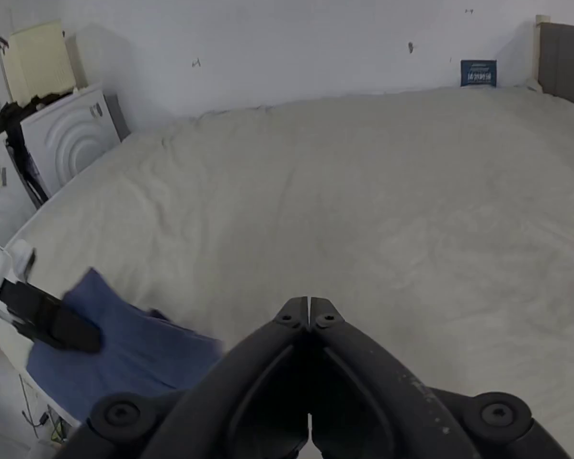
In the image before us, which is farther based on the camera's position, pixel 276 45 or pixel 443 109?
pixel 276 45

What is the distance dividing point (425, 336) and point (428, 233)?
15.7 centimetres

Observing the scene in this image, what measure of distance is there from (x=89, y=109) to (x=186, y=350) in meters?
1.465

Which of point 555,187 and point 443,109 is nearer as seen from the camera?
point 555,187

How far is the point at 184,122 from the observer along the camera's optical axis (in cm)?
112.8

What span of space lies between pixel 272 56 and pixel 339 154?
29.03 inches

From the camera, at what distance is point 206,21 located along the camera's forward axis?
94.2 cm

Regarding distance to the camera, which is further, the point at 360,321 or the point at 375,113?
the point at 375,113

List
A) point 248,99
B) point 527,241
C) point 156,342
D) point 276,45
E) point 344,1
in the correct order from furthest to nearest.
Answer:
point 248,99, point 276,45, point 344,1, point 527,241, point 156,342

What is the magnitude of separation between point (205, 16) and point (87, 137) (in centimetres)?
84.6

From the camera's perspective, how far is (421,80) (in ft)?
2.998

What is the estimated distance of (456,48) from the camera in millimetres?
781

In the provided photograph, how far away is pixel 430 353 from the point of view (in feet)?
0.773

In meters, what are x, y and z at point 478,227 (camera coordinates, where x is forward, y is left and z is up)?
(0.325, -0.271, -0.008)

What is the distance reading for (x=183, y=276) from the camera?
39.1cm

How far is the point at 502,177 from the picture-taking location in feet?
1.236

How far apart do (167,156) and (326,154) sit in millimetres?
521

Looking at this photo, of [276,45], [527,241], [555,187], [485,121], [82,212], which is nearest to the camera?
[527,241]

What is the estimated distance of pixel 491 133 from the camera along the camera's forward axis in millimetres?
496

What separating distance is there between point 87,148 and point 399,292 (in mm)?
1498

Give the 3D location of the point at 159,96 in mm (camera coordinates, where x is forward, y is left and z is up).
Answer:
(1246, 709, 680)

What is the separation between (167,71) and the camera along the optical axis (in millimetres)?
1140

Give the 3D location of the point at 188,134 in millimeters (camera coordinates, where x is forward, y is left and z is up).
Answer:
(946, 380, 345)
